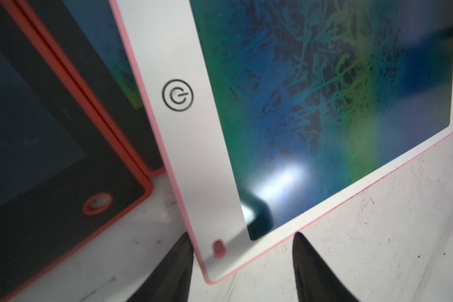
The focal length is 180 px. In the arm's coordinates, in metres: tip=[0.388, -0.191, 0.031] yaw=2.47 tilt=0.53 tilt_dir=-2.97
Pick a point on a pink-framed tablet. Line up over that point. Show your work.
Pink-framed tablet: at (300, 88)
Where the gripper would land: (245, 238)
Gap right in the picture ≈ 0.032 m
Gap up in the picture ≈ 0.078 m
Picture right, in the arm's axes = (cos(yaw), sin(yaw)) = (cos(2.47), sin(2.47)) = (-0.783, 0.622)
Picture up, in the arm's axes = (-sin(yaw), cos(yaw)) = (-0.622, -0.783)
Move = gap right × picture right + gap up × picture up = 0.032 × (-0.783, 0.622) + 0.078 × (-0.622, -0.783) = (-0.074, -0.041) m
Goal = tip + move = (0.388, -0.191) + (-0.074, -0.041) = (0.314, -0.232) m
Length of the move = √((-0.074)² + (-0.041)²) = 0.085 m
Lined up already (within 0.02 m)? 0.085 ≥ 0.02, so no
